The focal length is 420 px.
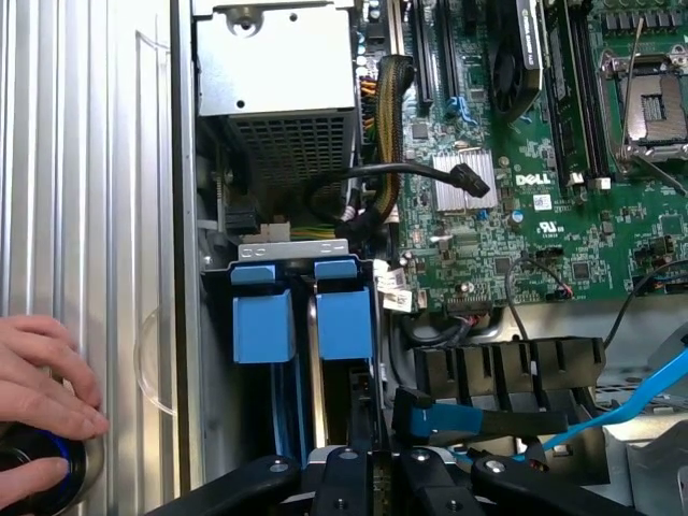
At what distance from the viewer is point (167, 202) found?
13.53 inches

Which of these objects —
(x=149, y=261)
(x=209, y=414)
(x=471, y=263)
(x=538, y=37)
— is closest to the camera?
(x=209, y=414)

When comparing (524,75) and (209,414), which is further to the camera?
(524,75)

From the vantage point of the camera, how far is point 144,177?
34.5 centimetres

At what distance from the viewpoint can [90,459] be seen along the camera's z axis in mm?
303

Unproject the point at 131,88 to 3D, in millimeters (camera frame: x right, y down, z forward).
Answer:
(-178, -147, 353)

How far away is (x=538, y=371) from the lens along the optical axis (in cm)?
23.2

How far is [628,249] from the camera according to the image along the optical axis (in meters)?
0.318

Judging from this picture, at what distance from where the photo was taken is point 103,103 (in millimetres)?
351

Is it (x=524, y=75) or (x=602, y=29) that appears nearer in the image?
(x=524, y=75)

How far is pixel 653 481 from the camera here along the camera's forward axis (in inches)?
8.01

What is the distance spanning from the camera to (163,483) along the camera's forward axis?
12.40 inches

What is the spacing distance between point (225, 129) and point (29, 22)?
1.035 feet

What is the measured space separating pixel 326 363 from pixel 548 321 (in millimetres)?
225

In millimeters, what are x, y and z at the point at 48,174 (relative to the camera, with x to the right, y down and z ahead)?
(-241, -72, 343)

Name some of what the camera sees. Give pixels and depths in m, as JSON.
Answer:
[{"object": "drive carriers", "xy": [344, 326], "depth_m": 0.170}]

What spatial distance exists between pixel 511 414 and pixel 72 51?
42.6 centimetres

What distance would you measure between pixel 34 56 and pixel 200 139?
30.0cm
